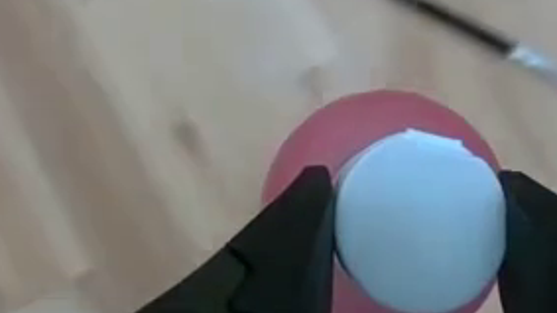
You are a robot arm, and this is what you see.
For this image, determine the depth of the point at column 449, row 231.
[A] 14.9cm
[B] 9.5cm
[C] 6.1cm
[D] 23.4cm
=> B
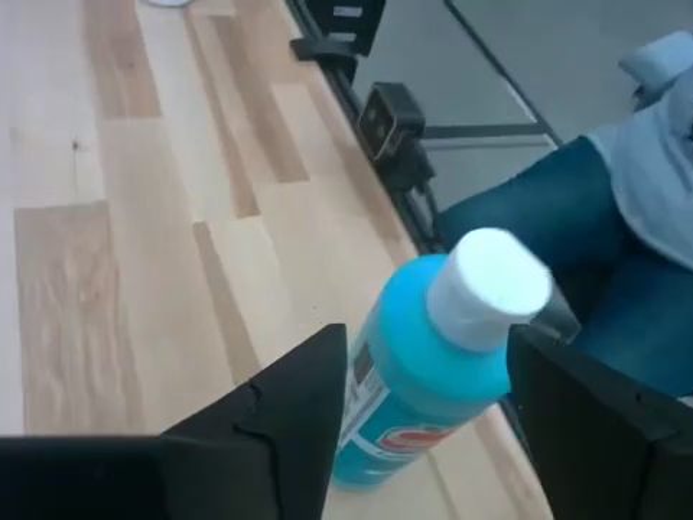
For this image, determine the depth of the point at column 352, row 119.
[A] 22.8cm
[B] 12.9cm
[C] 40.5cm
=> C
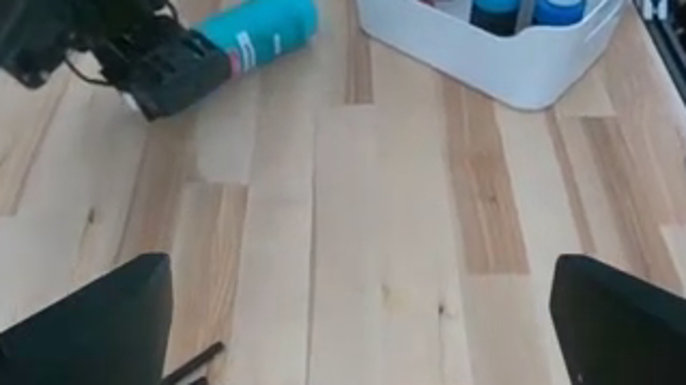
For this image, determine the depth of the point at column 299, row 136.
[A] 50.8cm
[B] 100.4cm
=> A
